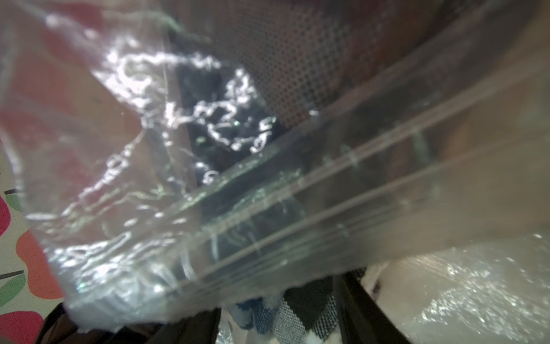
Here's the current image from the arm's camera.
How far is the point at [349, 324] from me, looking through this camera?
I'd estimate 74 mm.
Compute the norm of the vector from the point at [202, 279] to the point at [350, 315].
Just about 124 mm.
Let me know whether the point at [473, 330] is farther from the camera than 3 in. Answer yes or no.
yes
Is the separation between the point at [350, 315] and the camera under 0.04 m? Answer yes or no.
no
